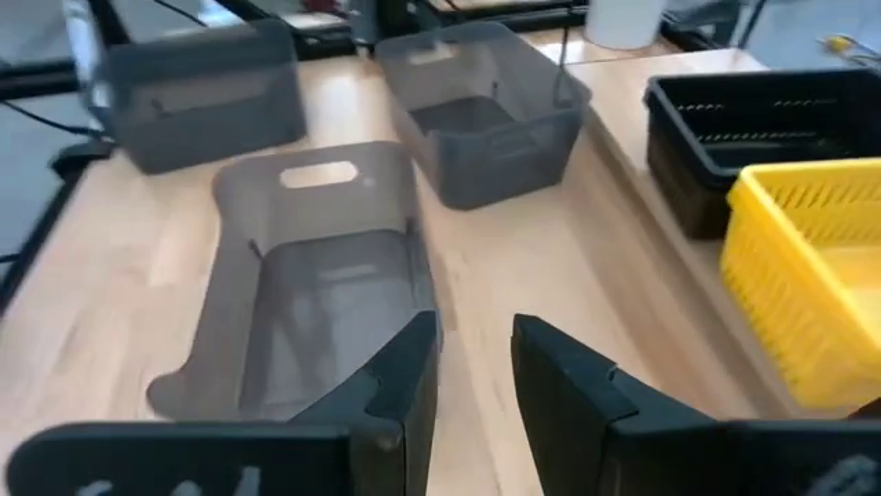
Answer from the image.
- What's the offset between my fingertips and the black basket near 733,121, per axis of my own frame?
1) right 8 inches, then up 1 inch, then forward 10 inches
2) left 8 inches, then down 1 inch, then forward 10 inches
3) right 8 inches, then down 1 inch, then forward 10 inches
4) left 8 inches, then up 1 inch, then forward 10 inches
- 1
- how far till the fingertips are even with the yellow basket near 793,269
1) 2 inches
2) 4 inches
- 2
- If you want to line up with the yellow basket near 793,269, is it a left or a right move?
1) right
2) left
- 1
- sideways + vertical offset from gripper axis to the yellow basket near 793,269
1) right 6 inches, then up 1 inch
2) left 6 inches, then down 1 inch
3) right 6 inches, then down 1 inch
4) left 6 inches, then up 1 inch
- 3
